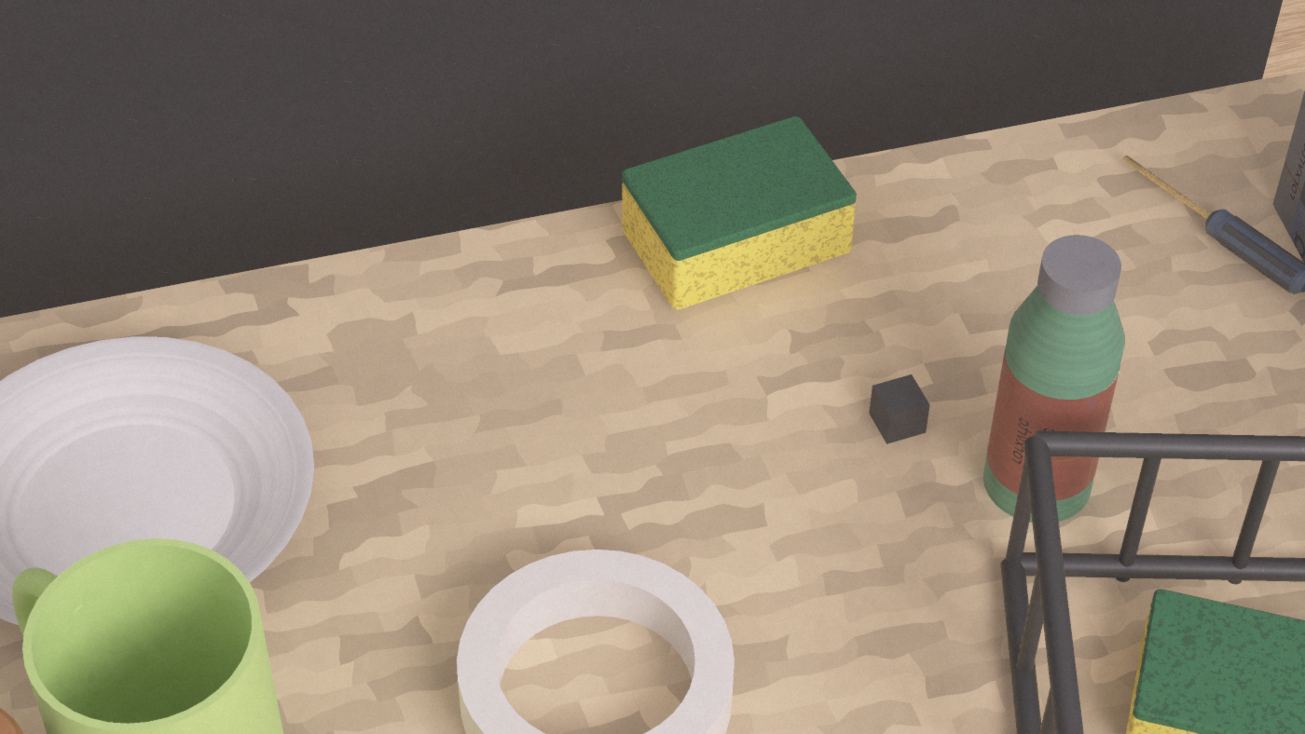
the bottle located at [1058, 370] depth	92 centimetres.
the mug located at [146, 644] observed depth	88 centimetres.
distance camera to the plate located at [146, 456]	100 centimetres.
